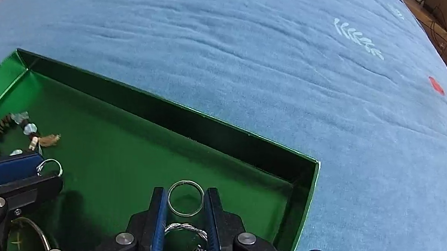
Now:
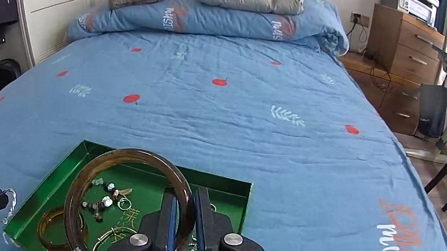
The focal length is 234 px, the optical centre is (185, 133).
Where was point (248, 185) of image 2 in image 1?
[310, 164]
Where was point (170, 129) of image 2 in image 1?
[166, 26]
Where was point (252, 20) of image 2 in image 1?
out of view
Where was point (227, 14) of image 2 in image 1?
out of view
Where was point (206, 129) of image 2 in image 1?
[228, 30]
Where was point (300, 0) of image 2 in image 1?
out of view
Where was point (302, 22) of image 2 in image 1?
out of view
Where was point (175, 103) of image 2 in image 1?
out of view
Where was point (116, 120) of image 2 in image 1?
[87, 17]
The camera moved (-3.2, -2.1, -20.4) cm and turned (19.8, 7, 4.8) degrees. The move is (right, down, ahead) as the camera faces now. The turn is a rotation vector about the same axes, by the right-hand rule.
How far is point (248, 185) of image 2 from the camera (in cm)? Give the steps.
Match in image 1: (310, 164)
Lens distortion: too large to triangulate
Depth ≈ 31.6 cm
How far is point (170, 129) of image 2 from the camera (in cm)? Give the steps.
Match in image 1: (166, 26)
Lens distortion: too large to triangulate
Depth ≈ 47.9 cm
